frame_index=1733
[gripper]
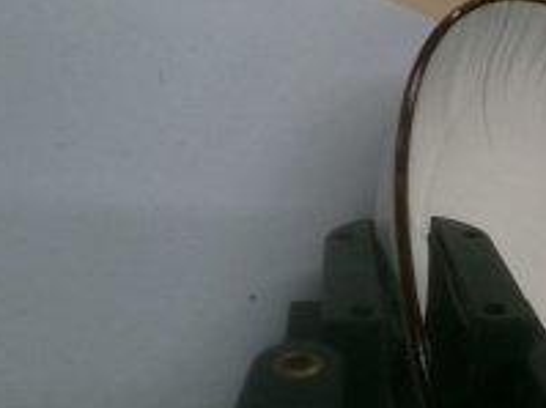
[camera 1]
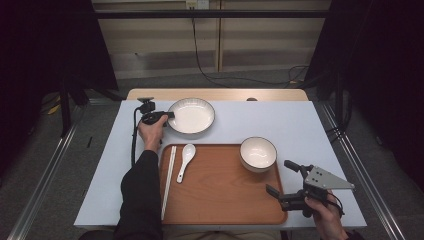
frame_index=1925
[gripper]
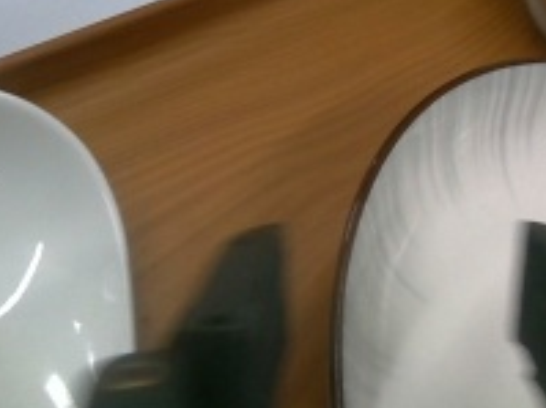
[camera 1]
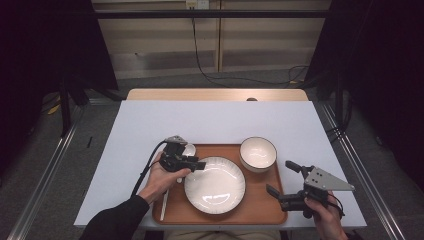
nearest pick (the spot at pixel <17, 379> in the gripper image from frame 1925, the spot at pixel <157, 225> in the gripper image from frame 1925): the spot at pixel <17, 379> in the gripper image from frame 1925
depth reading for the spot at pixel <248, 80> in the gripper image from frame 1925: 16 cm
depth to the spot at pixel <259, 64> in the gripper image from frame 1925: 17 cm
